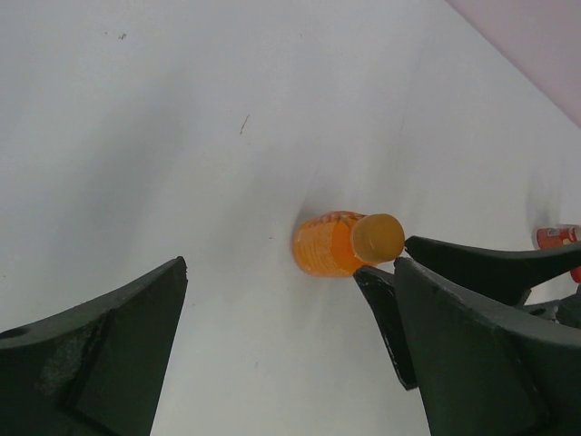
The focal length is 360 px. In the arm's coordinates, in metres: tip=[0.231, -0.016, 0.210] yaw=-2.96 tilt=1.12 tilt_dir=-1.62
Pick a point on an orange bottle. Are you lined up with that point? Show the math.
Orange bottle: at (320, 247)
Going straight down, the gripper lands at: (199, 277)
Gap right in the picture ≈ 0.096 m
Gap up in the picture ≈ 0.024 m
Picture right, in the arm's axes = (cos(yaw), sin(yaw)) = (cos(-2.96), sin(-2.96)) = (-0.984, -0.181)
Picture up, in the arm's axes = (-sin(yaw), cos(yaw)) = (0.181, -0.984)
Move = gap right × picture right + gap up × picture up = 0.096 × (-0.984, -0.181) + 0.024 × (0.181, -0.984) = (-0.090, -0.041) m
New position = tip + move = (0.231, -0.016) + (-0.090, -0.041) = (0.141, -0.057) m
Distance to move = √((-0.090)² + (-0.041)²) = 0.099 m
Lined up (within 0.02 m)? 0.099 ≥ 0.02, so no
